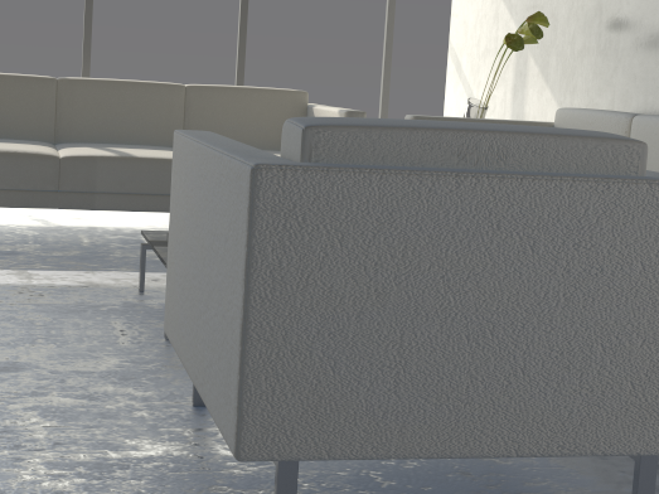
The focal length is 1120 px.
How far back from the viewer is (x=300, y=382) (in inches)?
64.9

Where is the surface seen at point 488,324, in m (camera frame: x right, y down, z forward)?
(0.24, 0.12, 1.72)

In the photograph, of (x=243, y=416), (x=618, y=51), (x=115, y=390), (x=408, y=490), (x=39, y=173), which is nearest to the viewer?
(x=243, y=416)

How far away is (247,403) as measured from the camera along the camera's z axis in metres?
1.63

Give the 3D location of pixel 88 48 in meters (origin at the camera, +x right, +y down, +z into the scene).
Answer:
(-1.46, -1.20, 6.64)

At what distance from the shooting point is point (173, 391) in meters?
2.52

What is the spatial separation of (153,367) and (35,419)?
1.59ft

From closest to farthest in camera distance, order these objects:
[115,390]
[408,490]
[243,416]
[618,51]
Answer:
[243,416] → [408,490] → [115,390] → [618,51]

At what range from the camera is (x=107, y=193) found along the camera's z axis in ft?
14.1

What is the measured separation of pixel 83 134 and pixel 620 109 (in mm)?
2246

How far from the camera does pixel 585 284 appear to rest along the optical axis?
1751mm

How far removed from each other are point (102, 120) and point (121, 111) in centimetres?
9

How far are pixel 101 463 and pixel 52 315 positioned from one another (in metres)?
1.20

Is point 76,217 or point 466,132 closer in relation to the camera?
point 466,132

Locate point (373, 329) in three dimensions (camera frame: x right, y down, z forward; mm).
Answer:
(64, 121, 1667)

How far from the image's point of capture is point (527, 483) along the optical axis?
83.5 inches

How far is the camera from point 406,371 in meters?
1.69

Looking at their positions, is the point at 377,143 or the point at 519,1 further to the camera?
the point at 519,1

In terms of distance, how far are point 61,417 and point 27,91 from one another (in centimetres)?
276

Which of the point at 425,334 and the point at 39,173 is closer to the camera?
the point at 425,334

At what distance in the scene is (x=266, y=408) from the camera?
164 cm

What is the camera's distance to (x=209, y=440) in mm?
2209

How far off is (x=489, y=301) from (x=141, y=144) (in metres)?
3.40
